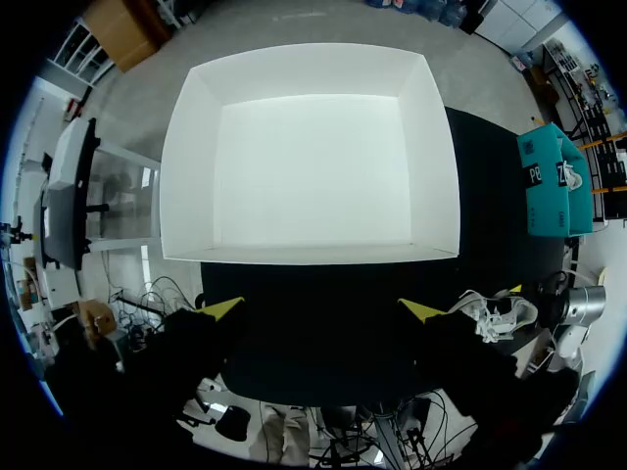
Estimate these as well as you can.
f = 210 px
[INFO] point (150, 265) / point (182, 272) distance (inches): 13.9
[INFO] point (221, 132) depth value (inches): 13.7
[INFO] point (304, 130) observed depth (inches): 13.6
